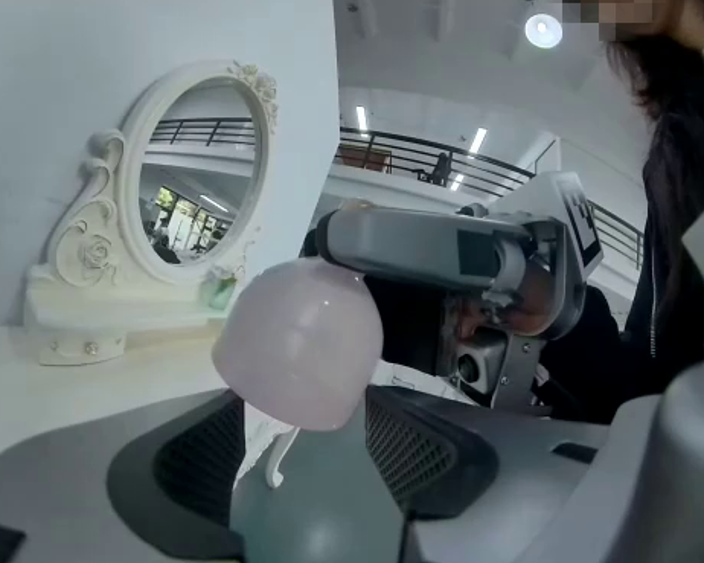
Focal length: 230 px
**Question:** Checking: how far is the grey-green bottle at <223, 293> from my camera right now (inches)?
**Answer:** 25.6 in

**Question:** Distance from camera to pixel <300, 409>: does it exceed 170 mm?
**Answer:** no

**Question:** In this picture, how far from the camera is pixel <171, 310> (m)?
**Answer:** 0.481 m

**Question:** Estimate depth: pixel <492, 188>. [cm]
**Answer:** 335.8 cm

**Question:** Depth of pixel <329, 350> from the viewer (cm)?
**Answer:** 8.5 cm

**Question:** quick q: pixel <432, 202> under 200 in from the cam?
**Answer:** yes

